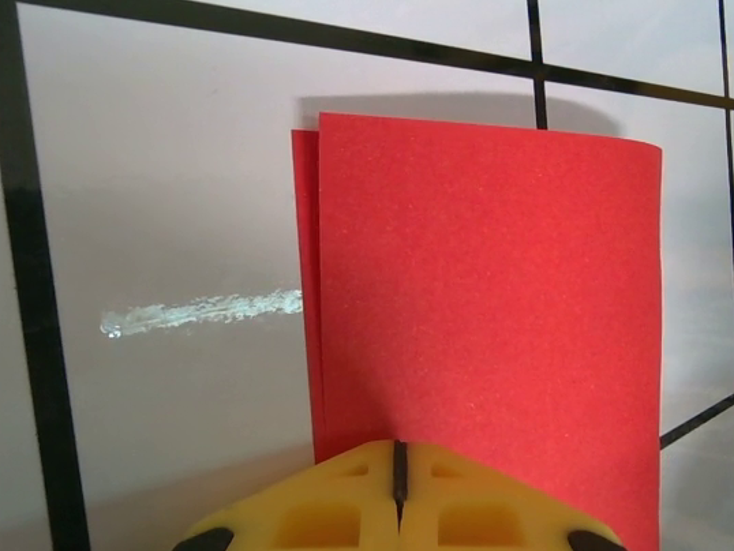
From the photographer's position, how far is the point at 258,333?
0.083m

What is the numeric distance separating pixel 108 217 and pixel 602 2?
0.129m

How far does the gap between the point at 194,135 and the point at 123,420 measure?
4.0 cm

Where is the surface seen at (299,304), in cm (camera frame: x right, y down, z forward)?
(-1.1, 0.5, 8.7)

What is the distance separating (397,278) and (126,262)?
0.043 metres

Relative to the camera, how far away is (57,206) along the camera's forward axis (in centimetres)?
6.9

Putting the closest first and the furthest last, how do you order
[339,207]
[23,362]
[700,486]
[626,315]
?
1. [23,362]
2. [339,207]
3. [626,315]
4. [700,486]

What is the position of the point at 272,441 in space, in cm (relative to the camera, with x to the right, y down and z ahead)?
(-1.5, 2.6, 8.4)

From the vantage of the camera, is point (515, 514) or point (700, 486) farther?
point (700, 486)

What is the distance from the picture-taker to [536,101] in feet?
0.391

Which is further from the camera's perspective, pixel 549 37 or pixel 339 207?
pixel 549 37

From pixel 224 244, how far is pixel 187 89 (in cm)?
2.3

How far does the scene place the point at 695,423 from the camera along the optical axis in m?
0.162

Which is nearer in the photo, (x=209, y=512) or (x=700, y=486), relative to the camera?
(x=209, y=512)

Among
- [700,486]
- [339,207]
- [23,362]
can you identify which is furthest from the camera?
[700,486]

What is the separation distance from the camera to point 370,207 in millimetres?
90

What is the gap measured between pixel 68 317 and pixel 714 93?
0.192m

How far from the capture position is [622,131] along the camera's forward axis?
139 millimetres

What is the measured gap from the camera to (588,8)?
131 mm

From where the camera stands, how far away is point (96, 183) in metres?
0.071

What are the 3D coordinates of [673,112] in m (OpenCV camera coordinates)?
(0.091, -0.048, 0.154)

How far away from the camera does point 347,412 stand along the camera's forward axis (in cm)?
9.0

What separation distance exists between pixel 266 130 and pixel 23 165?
0.033 meters
